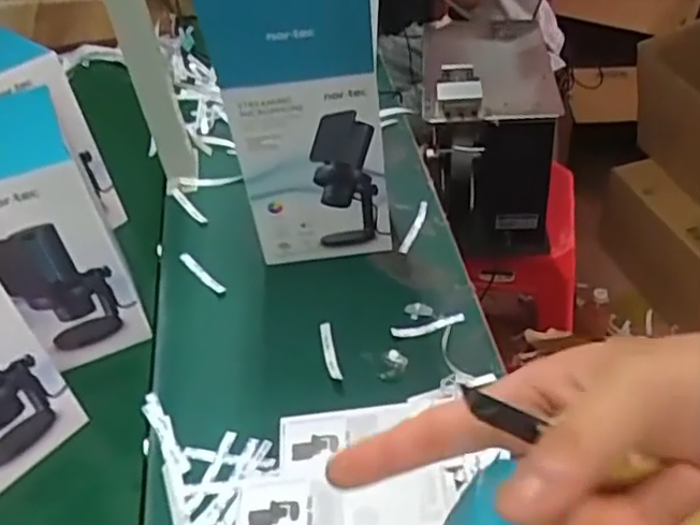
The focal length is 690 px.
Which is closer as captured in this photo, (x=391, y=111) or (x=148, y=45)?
(x=148, y=45)

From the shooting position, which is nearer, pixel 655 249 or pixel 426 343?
pixel 426 343

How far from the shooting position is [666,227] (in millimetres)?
1628

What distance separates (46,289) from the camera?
689mm

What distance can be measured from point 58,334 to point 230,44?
336 mm

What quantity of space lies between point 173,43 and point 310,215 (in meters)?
0.63

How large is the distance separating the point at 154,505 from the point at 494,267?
77.6cm

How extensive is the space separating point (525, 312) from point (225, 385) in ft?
3.81

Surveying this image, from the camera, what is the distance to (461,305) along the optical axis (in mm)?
753

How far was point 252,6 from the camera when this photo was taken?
23.60 inches

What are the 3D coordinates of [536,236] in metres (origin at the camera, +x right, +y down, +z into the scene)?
(0.326, -0.046, 1.179)

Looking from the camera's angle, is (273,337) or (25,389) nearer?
(25,389)

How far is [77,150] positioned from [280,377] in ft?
1.20

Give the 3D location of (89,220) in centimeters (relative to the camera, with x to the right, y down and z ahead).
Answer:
(-23.5, -3.8, 66.5)

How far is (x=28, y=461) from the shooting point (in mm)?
667

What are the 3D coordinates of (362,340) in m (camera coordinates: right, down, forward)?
(0.014, 0.083, 0.733)

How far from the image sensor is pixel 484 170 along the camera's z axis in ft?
3.64

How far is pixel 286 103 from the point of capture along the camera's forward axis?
0.68m

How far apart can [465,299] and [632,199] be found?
105.8 cm

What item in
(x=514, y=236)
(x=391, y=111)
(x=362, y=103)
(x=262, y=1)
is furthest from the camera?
(x=514, y=236)

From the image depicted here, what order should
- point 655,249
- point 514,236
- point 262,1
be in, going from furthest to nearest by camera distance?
point 655,249 > point 514,236 > point 262,1

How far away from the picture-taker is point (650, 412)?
0.652 ft

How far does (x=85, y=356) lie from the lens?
0.75 meters
